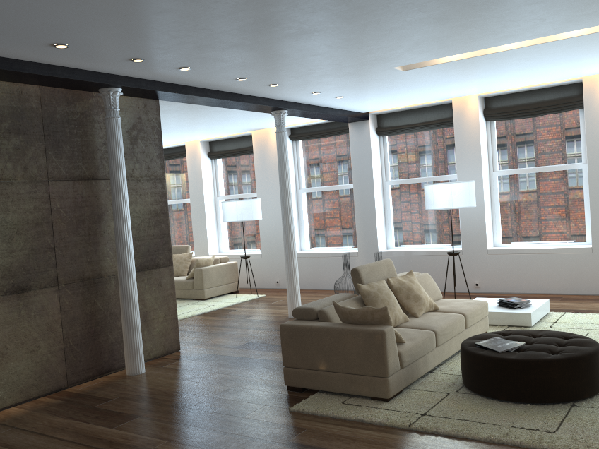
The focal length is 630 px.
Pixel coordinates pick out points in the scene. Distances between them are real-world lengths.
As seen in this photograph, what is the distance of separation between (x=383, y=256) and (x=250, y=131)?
11.7 ft

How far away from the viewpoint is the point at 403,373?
5.07 m

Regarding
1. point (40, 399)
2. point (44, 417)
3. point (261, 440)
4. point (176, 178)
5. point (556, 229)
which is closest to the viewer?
point (261, 440)

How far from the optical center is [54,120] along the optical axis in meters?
5.98

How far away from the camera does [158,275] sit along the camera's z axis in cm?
701

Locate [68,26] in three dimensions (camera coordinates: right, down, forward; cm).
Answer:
(-165, -141, 444)

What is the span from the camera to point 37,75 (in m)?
5.42

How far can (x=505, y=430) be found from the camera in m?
4.13

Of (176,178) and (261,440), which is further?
(176,178)

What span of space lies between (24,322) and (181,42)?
9.42 feet

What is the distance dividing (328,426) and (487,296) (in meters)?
5.51

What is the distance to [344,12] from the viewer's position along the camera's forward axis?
15.3ft

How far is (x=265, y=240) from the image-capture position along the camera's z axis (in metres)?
11.9

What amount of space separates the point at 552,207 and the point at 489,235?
0.98 m

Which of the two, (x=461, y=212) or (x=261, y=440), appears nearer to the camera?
(x=261, y=440)

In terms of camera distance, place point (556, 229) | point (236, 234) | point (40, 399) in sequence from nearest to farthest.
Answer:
point (40, 399), point (556, 229), point (236, 234)

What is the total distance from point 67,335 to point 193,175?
23.5 ft

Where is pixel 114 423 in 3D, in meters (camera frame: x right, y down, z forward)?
(-1.46, 1.56, 4.87)

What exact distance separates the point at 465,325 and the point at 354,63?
9.50ft

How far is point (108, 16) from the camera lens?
14.1 ft

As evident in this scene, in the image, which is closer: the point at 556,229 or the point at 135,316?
the point at 135,316

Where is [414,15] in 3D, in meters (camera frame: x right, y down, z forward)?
(0.90, -1.63, 4.93)

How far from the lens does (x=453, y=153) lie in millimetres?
10170
